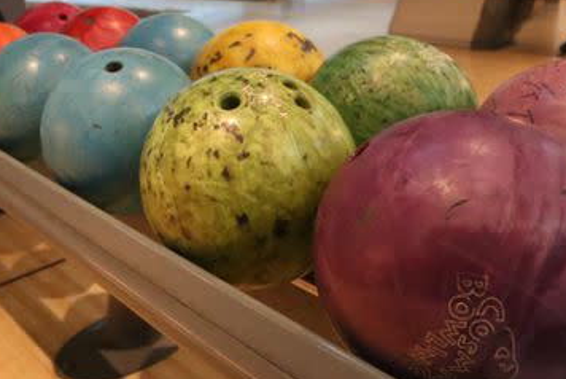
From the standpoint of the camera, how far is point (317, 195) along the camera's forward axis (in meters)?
0.86

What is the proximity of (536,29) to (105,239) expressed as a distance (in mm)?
4567

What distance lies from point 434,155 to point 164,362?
0.81 m

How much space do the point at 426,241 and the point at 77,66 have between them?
0.77 meters

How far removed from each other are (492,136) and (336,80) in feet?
1.59

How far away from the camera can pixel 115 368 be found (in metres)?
1.25

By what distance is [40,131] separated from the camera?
119 centimetres

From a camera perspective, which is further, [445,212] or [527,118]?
[527,118]

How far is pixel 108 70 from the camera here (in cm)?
108

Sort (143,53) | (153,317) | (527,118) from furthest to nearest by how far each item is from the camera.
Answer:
1. (143,53)
2. (527,118)
3. (153,317)

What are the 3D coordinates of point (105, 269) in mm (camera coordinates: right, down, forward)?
(-246, 112, 884)

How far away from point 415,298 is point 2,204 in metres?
0.78

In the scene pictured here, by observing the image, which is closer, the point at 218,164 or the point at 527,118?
the point at 218,164

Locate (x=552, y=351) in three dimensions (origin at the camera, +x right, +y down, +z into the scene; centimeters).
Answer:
(22, 13, 63)

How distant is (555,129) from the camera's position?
37.3 inches

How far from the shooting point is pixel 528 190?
635 mm

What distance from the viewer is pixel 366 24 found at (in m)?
4.91

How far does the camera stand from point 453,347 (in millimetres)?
635

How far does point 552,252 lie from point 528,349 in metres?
0.09

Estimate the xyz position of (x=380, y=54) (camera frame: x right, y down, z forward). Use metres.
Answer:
(0.16, -0.23, 1.12)

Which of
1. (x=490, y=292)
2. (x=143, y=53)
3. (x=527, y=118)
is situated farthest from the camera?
(x=143, y=53)

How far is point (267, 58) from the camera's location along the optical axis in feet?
4.07

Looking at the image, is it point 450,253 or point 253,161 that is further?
point 253,161
